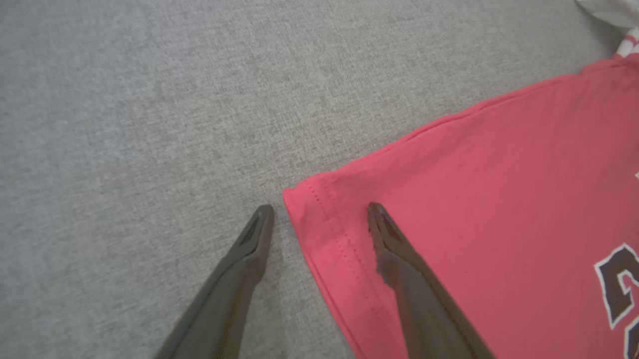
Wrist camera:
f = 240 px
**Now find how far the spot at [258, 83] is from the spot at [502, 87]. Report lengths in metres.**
0.139 metres

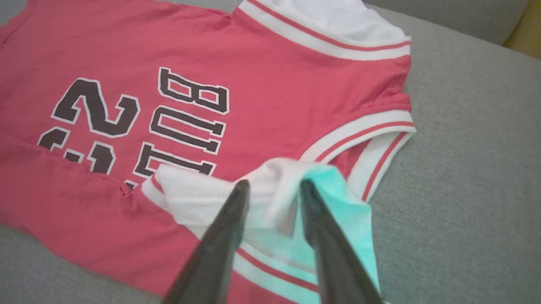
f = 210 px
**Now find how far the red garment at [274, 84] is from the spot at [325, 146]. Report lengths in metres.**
0.072 metres

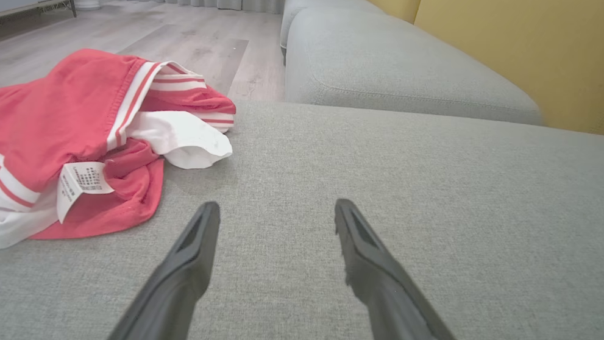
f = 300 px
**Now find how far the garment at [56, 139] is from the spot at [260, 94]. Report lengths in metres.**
1.285 metres

